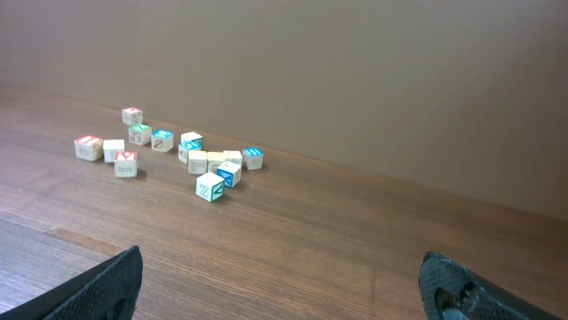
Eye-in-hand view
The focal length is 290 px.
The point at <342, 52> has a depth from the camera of 549 millimetres.
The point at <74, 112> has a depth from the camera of 639 millimetres.
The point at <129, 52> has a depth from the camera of 636 millimetres.
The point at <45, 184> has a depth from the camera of 401 millimetres.
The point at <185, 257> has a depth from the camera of 330 millimetres.
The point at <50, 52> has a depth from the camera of 675 millimetres.
